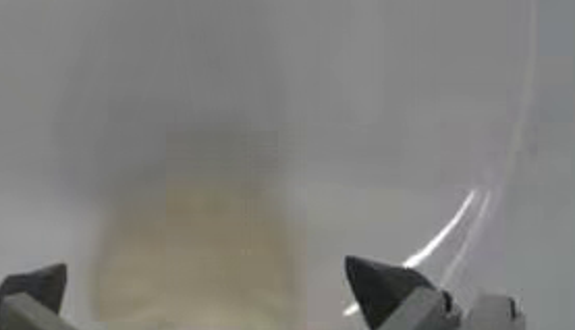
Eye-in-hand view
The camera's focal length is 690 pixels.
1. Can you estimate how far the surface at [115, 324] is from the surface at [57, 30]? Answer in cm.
Roughly 12.0 cm
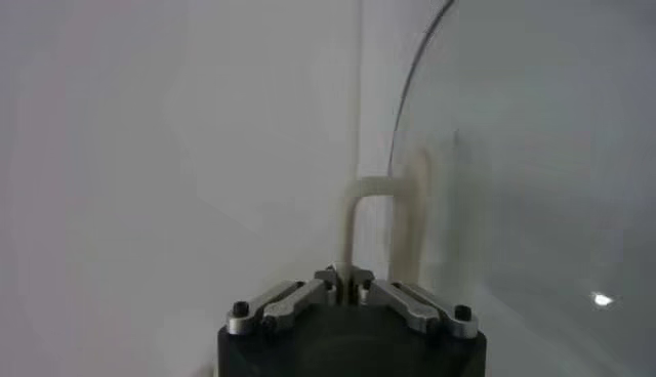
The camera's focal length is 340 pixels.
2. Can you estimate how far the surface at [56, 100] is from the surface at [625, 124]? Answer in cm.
Roughly 52.9 cm
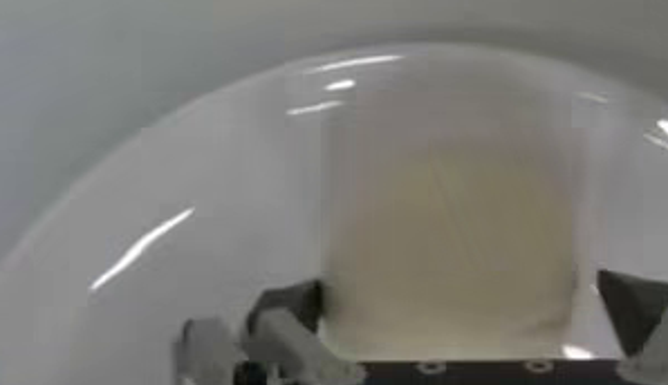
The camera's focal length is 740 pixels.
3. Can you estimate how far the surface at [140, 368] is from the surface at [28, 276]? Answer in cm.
Roughly 4.4 cm
